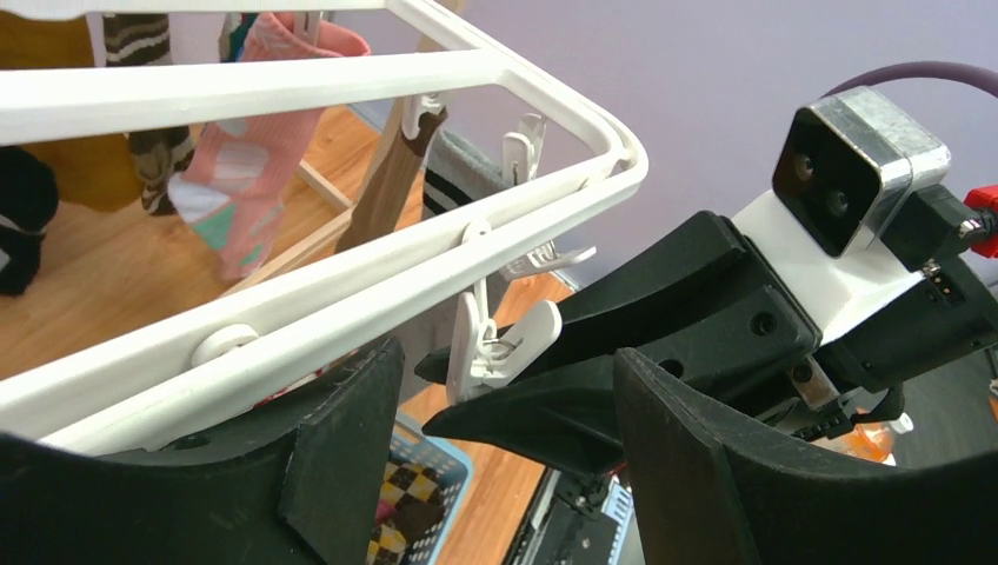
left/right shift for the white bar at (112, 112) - left 95mm
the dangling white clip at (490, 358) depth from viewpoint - 173mm
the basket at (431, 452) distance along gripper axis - 137mm
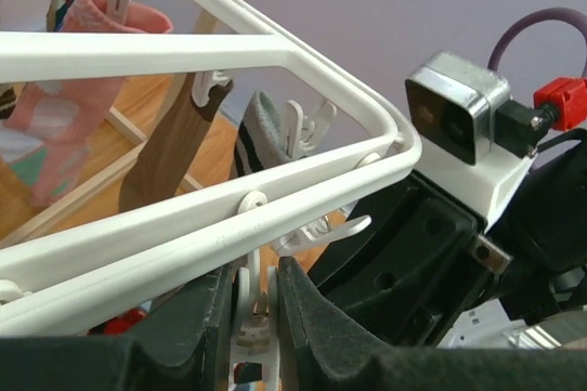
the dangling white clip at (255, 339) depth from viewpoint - 137mm
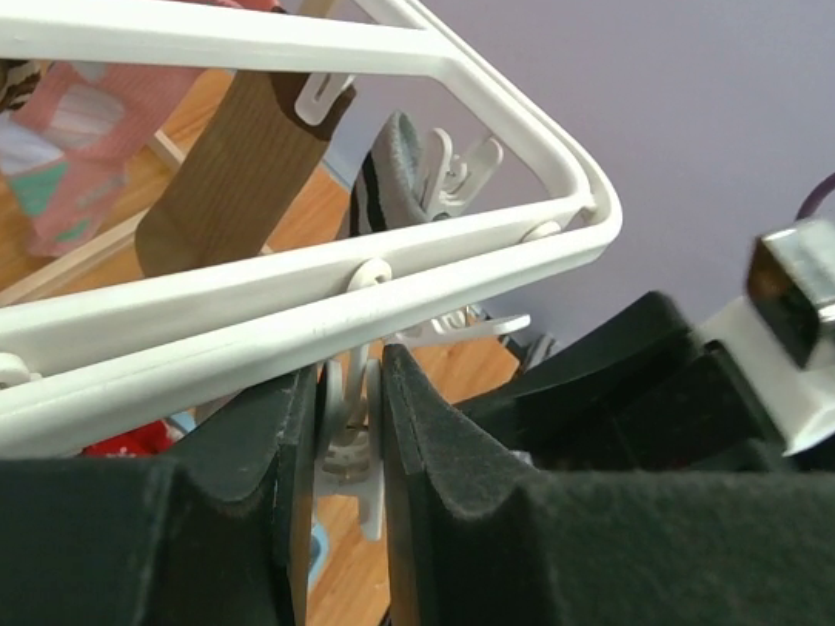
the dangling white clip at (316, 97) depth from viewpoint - 243mm
